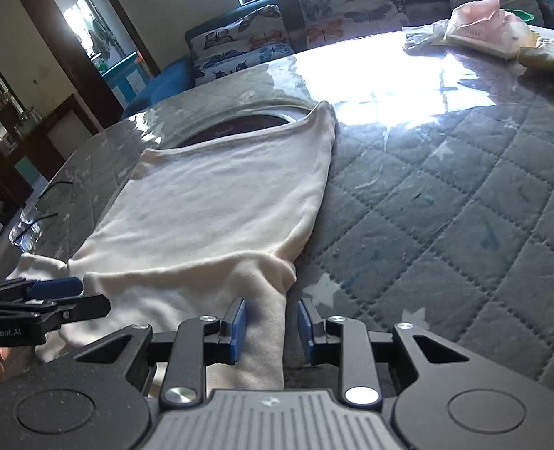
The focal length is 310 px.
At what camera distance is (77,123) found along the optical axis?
7.768 feet

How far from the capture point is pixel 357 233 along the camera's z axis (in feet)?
0.683

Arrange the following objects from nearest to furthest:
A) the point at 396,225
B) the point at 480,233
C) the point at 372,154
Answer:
the point at 480,233 < the point at 396,225 < the point at 372,154

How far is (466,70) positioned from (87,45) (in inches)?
167.26

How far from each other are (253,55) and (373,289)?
5.646 feet

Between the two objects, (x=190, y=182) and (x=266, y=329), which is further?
(x=190, y=182)

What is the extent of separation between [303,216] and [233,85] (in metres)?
0.412

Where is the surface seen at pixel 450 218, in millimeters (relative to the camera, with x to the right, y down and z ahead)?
(117, -5, 186)

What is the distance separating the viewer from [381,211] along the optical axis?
21.2 centimetres

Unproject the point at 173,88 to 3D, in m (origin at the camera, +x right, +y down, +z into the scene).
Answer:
(-0.577, -0.769, 1.548)

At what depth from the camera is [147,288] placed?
9.22 inches

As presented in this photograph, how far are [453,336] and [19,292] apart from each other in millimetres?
338

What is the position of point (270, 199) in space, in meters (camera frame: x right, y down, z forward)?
(-0.005, -0.022, 0.267)

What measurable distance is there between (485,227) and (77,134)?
3.210m

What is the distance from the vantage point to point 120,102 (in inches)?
112.47

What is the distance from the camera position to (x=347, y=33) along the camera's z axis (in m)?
1.431

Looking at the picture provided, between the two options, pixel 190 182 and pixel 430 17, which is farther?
pixel 430 17

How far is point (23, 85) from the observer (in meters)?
2.044

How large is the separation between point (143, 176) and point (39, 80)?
9.529ft

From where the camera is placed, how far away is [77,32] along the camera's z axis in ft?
9.059

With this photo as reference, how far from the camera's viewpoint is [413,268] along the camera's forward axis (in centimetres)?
17.4

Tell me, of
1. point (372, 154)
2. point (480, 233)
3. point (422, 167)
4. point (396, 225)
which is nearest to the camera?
point (480, 233)

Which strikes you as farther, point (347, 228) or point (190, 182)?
point (190, 182)
